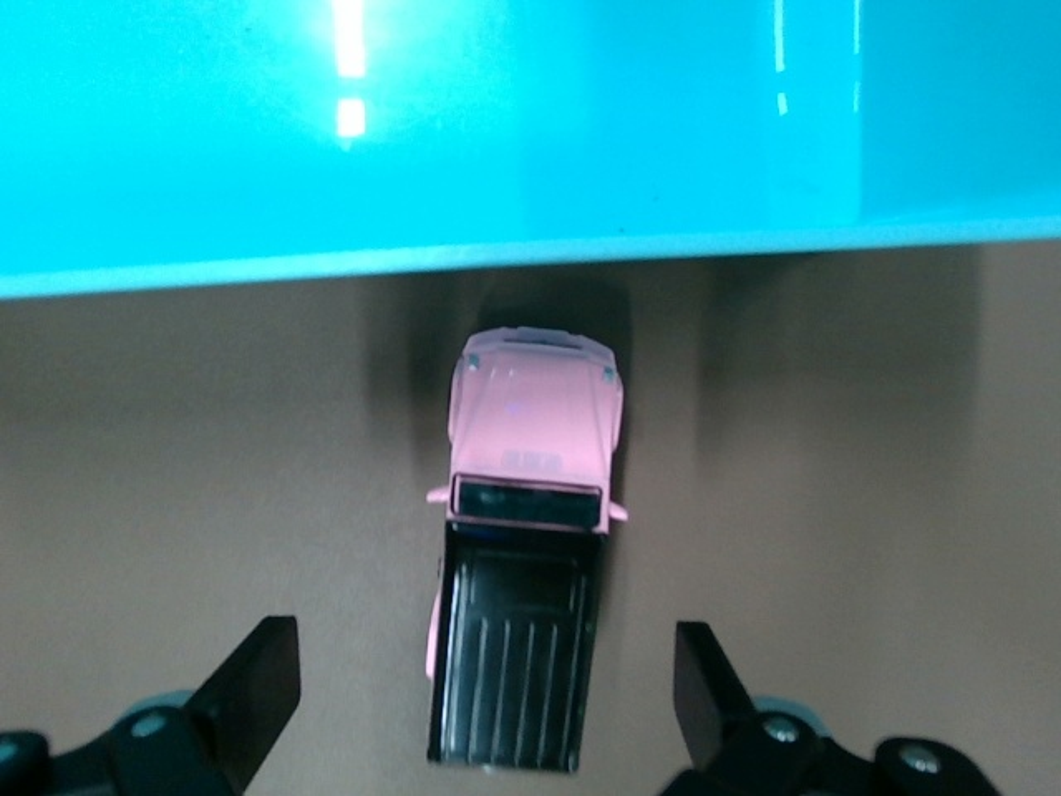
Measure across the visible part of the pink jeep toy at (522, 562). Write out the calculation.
Physical span ~ 13.0 cm
Edges: (509, 764), (539, 331)
Span in pixels = sqrt((539 - 509)**2 + (764 - 331)**2) = 434 px
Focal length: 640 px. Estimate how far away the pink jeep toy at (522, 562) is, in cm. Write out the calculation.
Distance from the camera = focal length * physical span / span in pixels = 640 * 13.0 / 434 = 19.2 cm
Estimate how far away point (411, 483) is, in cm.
22.6
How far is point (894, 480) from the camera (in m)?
0.230
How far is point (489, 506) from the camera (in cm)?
18.5
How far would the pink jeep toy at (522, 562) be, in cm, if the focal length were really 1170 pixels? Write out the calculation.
Distance from the camera = focal length * physical span / span in pixels = 1170 * 13.0 / 434 = 35.0 cm
